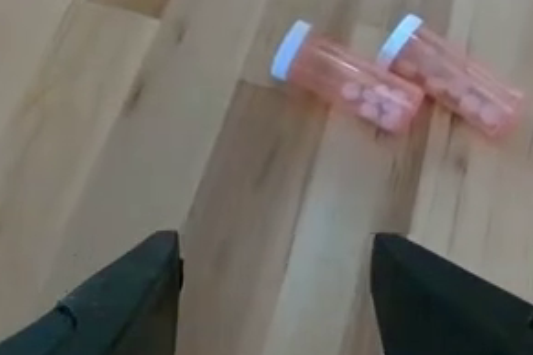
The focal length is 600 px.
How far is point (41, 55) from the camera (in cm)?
26.8
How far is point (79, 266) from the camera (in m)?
0.228
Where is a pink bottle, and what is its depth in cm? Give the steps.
Location: (315, 64)
Edge pixels: (280, 45), (416, 113)
Apparent size = √((416 - 280)² + (113 - 45)²) = 152 px
Actual size ≈ 6.5 cm
Depth = focal length × actual size / apparent size = 600 × 6.5 / 152 = 25.7 cm
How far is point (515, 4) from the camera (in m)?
0.294
